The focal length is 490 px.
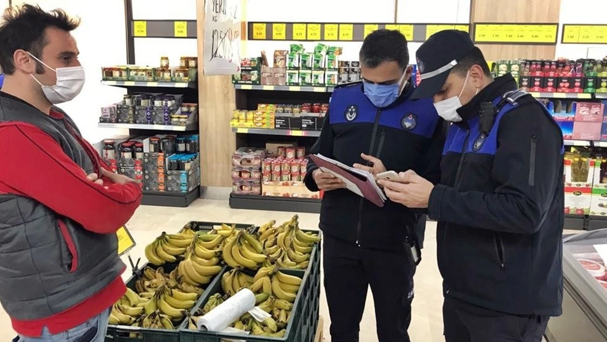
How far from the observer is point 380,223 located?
2.18 meters

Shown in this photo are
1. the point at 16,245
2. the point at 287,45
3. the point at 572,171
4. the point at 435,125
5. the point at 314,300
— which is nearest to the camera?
the point at 16,245

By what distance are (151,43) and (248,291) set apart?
16.4 ft

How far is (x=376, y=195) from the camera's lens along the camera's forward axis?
6.57ft

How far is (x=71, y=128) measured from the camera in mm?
1742

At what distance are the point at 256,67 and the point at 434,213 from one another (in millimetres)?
4205

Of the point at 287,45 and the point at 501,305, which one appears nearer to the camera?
the point at 501,305

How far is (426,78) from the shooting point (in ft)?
5.77

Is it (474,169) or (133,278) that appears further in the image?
(133,278)

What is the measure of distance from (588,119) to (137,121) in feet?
16.3

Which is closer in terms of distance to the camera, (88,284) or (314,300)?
(88,284)

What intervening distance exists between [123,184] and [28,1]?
6.08 m

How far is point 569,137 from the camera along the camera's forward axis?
16.7 feet

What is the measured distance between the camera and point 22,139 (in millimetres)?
1413

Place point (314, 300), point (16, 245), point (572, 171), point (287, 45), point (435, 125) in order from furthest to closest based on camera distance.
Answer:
point (287, 45)
point (572, 171)
point (314, 300)
point (435, 125)
point (16, 245)

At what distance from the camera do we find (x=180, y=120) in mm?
5865

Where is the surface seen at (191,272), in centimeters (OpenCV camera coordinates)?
(-53, 48, 235)

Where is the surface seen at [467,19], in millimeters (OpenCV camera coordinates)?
(1927, -1772, 5754)

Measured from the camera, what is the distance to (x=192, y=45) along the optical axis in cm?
621

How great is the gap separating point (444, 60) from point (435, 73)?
0.17 ft

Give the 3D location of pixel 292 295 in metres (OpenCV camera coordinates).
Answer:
(-0.05, 0.56, 2.22)

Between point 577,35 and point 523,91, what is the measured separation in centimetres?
472

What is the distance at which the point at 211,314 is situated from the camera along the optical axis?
186 cm
